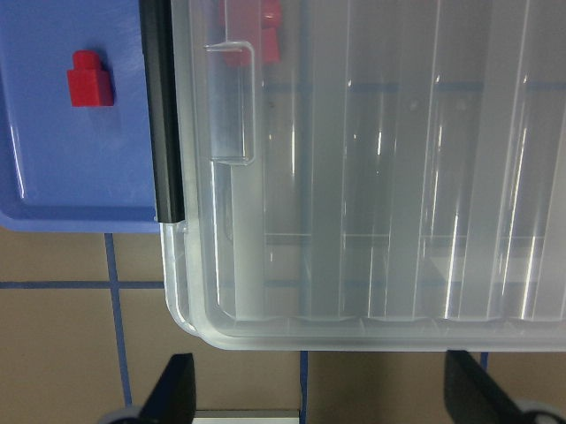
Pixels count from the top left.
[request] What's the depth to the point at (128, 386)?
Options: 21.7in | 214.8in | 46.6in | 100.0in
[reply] 21.7in
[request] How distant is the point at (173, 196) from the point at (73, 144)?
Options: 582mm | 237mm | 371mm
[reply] 237mm
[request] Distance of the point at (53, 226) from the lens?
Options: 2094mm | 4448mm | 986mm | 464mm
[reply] 464mm
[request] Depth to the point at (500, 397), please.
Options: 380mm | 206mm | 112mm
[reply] 112mm
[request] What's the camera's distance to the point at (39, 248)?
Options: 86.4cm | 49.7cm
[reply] 49.7cm
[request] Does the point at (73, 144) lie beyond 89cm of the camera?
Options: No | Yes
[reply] No
